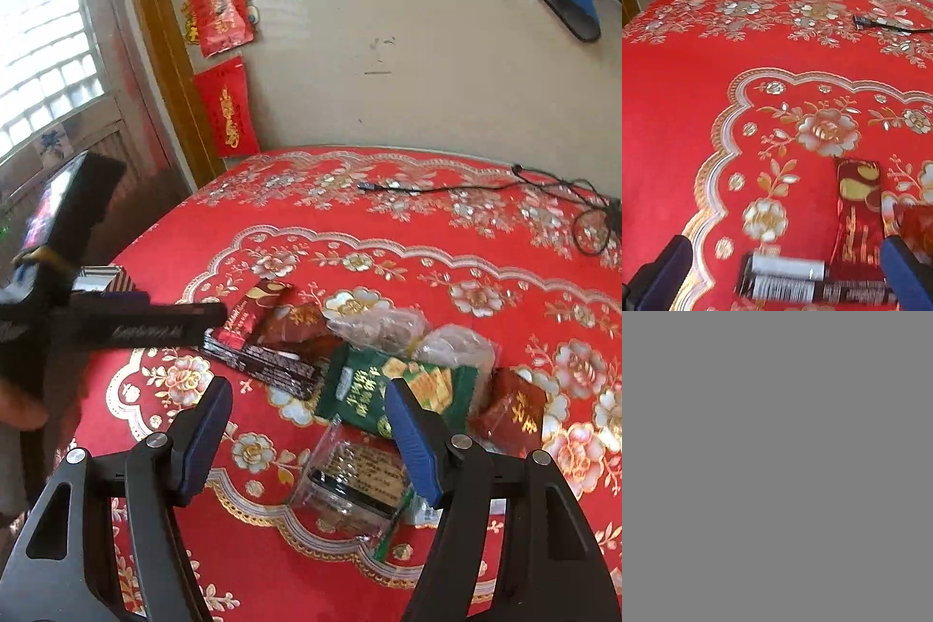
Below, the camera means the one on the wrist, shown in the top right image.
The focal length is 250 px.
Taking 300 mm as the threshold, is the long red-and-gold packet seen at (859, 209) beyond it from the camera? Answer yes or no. no
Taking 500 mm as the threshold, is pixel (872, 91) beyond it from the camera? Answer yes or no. no
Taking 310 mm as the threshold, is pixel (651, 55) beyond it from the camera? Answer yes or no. no
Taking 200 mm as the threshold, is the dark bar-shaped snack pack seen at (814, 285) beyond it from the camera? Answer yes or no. no
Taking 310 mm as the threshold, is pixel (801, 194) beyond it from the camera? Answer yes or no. no
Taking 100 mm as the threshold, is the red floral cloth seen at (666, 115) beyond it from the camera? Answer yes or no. yes
